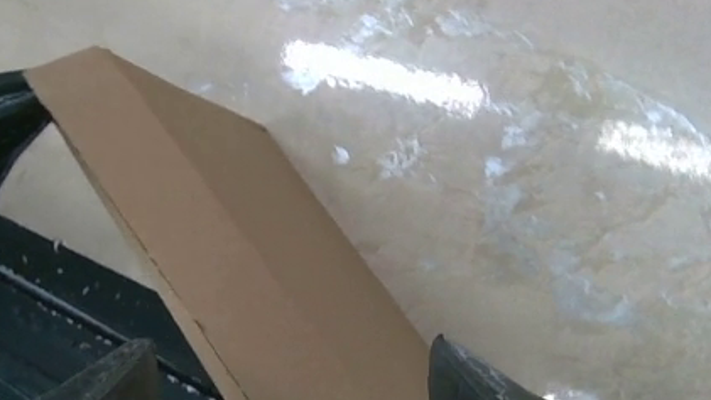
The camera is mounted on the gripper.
<question>Is the robot's tool lined up with the box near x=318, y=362, allowing 2 centimetres of error? Return a boolean.</question>
<answer>false</answer>
<question>What's the range from the camera to the box? Give it in centimetres. Roughly is fine.</question>
<answer>21 centimetres</answer>
